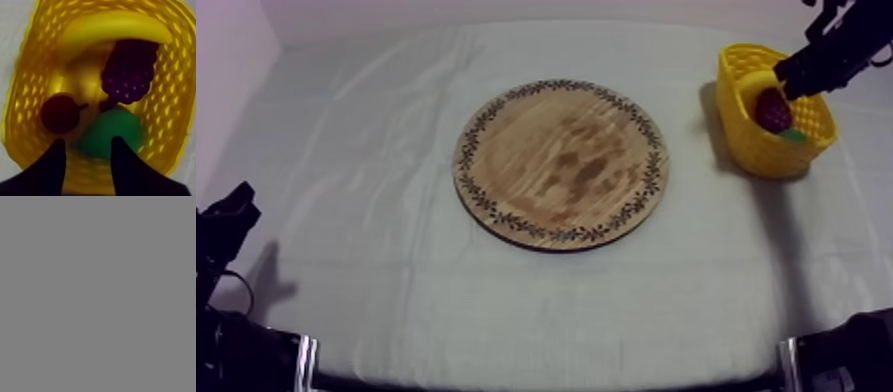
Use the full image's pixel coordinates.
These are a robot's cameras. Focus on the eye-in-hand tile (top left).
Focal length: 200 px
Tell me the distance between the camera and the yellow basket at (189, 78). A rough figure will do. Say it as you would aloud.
twenty-one centimetres
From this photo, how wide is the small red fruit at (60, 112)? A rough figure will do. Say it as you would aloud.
five centimetres
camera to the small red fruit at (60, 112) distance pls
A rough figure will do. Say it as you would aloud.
twenty-five centimetres
